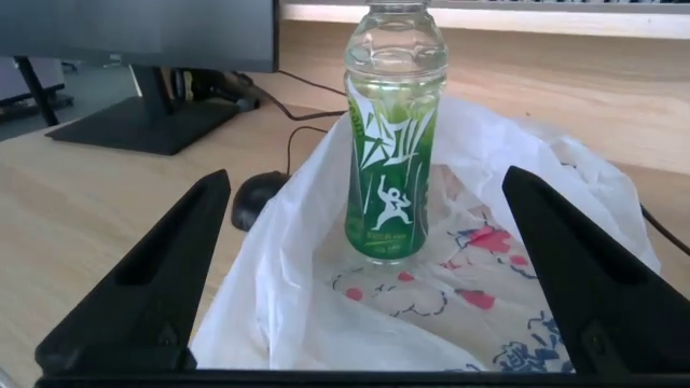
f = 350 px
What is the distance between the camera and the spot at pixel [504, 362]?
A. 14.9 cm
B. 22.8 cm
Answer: B. 22.8 cm
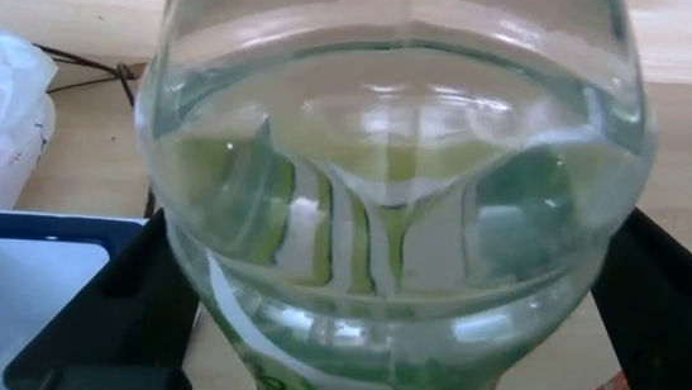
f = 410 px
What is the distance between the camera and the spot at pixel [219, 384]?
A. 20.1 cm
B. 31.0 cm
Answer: A. 20.1 cm
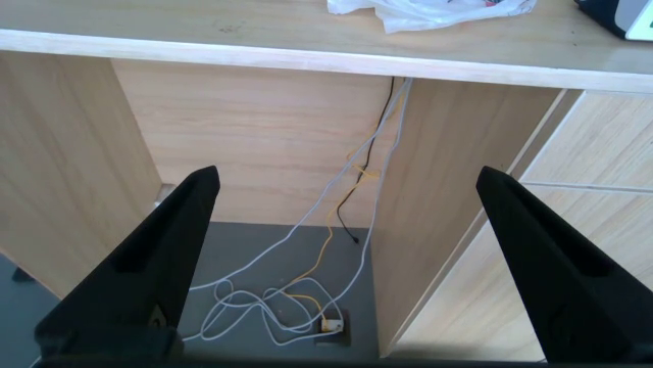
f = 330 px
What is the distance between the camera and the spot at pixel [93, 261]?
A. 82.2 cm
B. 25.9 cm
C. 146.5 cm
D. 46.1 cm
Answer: A. 82.2 cm
